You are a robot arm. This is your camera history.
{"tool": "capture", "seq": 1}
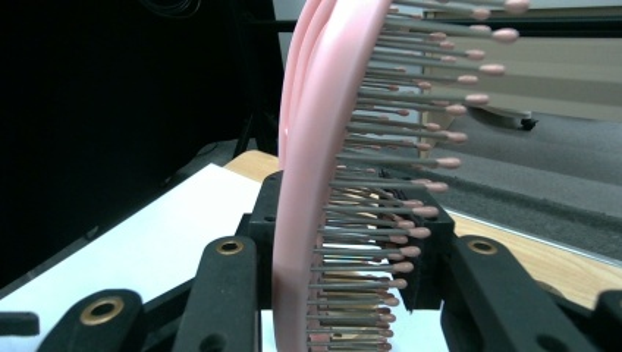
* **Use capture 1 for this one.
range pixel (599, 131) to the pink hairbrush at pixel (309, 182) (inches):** 82.8
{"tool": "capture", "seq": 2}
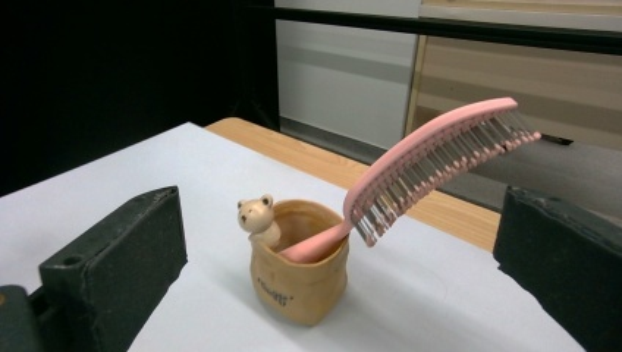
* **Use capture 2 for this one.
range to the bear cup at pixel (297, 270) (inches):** 8.7
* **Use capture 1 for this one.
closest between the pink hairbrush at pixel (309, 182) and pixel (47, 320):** pink hairbrush at pixel (309, 182)
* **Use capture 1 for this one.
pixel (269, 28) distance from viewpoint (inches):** 50.3
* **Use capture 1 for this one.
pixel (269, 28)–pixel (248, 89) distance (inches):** 13.0
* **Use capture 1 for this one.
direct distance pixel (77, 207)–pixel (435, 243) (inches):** 57.8
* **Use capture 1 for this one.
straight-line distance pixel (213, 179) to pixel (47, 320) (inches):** 11.6
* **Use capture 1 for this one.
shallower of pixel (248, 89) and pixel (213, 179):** pixel (213, 179)
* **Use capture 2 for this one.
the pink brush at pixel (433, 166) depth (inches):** 6.8
